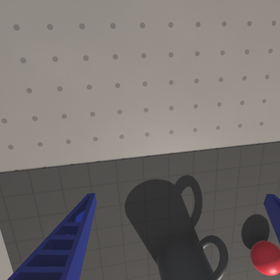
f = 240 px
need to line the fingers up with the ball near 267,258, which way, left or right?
right
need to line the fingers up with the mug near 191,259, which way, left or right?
right
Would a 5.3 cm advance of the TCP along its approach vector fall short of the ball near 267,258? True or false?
true
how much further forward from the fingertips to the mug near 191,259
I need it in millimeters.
85 mm
